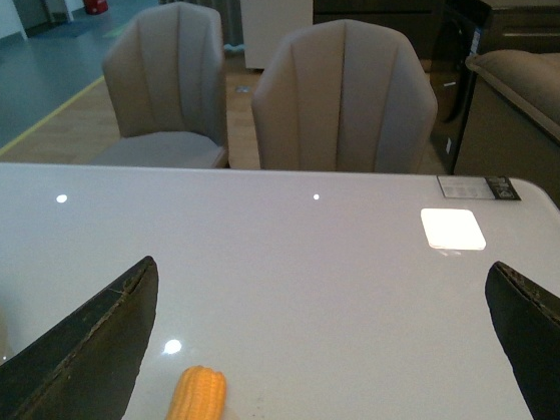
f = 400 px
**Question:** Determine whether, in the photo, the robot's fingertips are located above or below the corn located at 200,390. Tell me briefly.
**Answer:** The robot's fingertips appear above the corn located at 200,390 in the photo.

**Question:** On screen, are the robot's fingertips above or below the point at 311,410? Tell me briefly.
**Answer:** In the picture, the robot's fingertips are above the point at 311,410.

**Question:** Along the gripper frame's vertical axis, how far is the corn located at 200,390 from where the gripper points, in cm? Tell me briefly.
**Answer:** You'd move 28.8 cm down.

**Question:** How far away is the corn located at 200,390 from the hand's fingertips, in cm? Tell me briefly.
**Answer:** Close to 33.8 cm.

